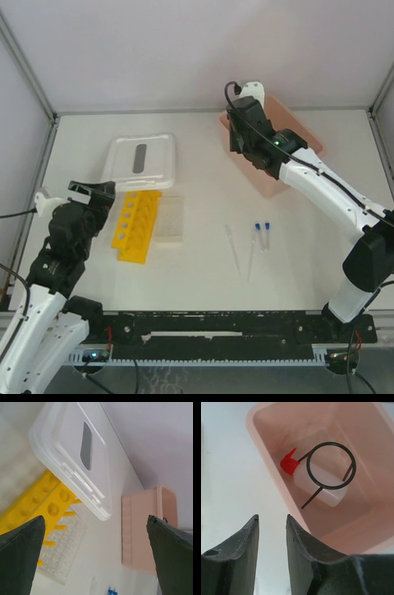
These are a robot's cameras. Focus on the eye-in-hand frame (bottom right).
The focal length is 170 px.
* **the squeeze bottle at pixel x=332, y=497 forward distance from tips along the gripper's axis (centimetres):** 14.1
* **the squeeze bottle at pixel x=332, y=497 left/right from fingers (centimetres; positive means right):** +11.9
